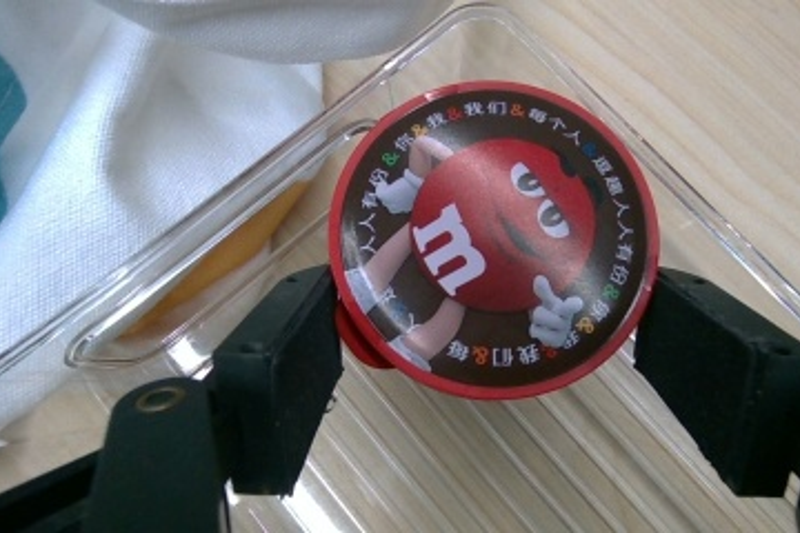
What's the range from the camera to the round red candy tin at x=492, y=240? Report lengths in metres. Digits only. 0.081
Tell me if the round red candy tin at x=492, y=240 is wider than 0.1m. No.
